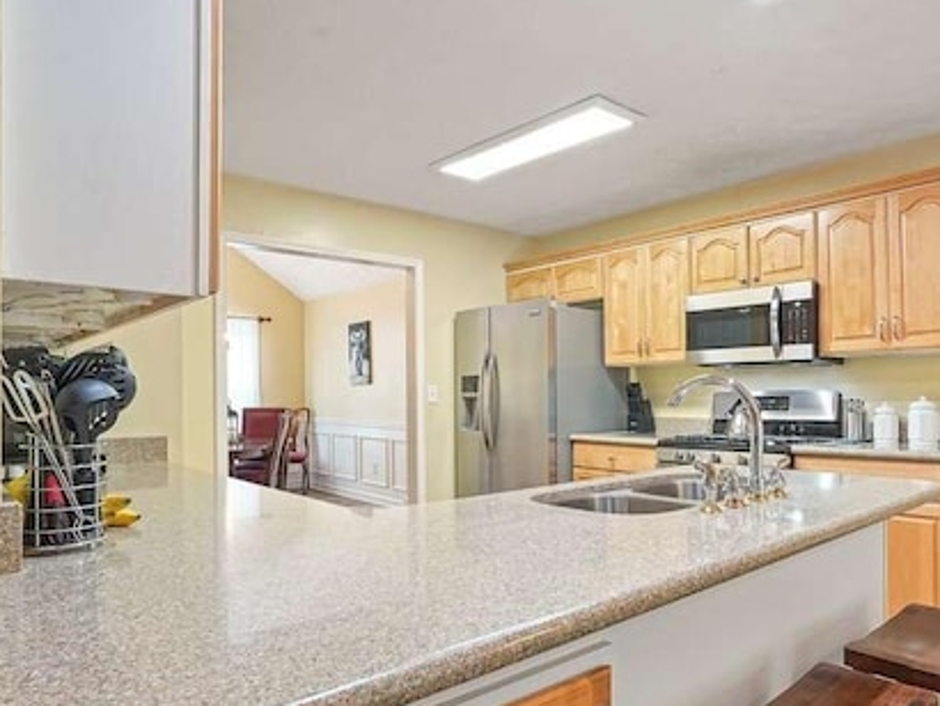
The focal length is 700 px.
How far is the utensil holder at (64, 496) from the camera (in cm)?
116.7
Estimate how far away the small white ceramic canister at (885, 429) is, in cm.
338.3
